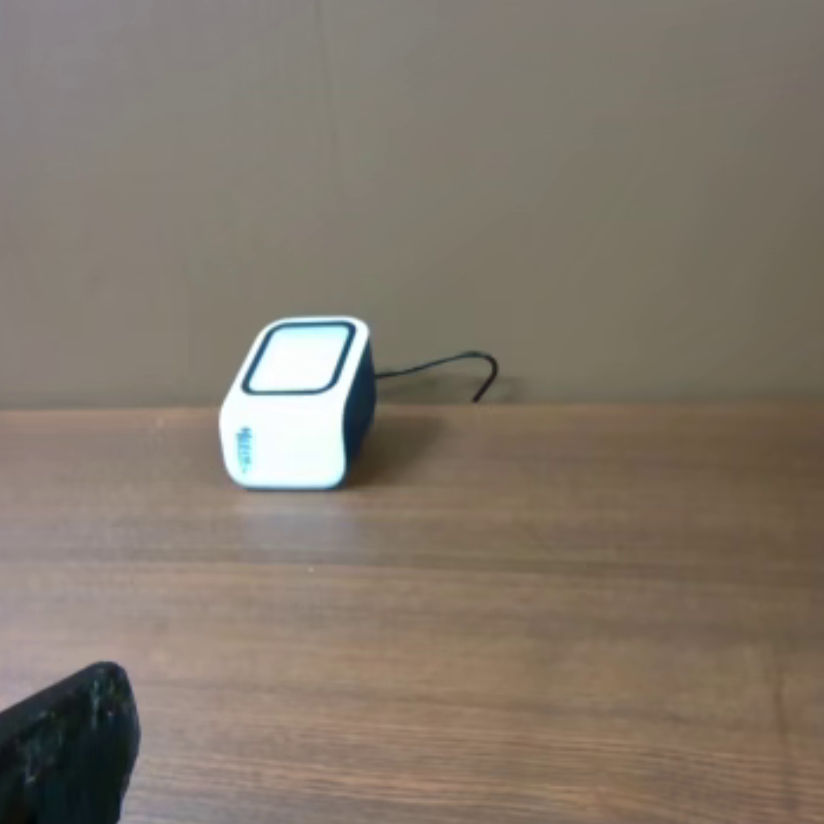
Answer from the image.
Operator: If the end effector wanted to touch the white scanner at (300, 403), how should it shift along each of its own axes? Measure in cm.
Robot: You'd move 14.1 cm left, 13.2 cm down and 40.3 cm forward.
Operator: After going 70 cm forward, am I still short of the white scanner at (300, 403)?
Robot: No.
